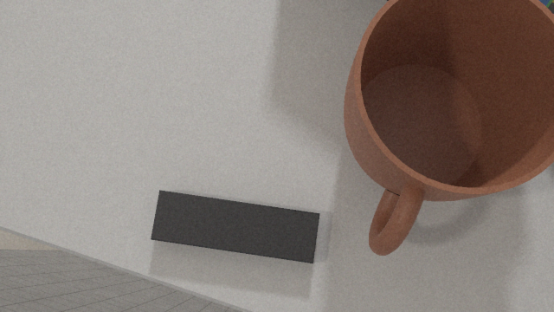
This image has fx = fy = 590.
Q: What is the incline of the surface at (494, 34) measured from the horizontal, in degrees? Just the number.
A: 87
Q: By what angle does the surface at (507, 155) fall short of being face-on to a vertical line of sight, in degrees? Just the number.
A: 84
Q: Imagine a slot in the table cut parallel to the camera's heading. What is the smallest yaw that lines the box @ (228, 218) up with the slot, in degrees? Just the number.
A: 83
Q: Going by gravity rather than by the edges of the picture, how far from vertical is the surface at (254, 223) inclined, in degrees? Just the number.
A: 90
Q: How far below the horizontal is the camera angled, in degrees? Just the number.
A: 81
